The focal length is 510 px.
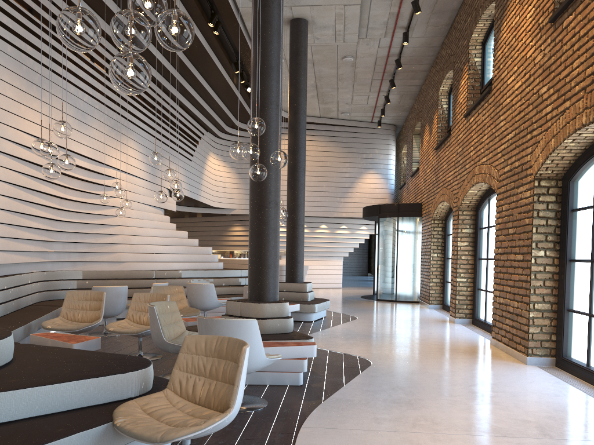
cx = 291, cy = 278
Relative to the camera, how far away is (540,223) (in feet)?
19.7

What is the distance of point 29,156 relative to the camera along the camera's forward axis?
7.17m

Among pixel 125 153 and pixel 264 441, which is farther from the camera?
pixel 125 153

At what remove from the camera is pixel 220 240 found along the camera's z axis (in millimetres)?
19650

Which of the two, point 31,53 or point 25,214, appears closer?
point 31,53

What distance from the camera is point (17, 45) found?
266 inches

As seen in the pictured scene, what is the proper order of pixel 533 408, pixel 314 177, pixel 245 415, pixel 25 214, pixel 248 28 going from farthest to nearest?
pixel 314 177, pixel 248 28, pixel 25 214, pixel 533 408, pixel 245 415

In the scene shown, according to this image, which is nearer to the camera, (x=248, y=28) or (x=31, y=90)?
(x=31, y=90)

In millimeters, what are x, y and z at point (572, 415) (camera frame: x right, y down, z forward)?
(2273, 1116, 4134)

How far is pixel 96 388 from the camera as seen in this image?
2914 mm

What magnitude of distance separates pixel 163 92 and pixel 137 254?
4.54m

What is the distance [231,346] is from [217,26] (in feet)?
30.1

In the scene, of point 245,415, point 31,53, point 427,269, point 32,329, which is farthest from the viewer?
point 427,269

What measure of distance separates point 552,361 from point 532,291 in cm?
86

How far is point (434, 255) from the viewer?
12636 millimetres

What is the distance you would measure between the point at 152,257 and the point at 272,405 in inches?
284

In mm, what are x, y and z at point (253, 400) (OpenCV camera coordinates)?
(-319, 1053, 4376)

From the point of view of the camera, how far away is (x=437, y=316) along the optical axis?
36.5ft

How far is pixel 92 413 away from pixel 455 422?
261cm

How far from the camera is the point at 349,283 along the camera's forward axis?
23998 millimetres

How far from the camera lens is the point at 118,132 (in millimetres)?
9866

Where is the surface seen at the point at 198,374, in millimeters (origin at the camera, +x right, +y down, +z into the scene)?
(-563, 587, 3098)

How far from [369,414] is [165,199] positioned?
4.07 meters
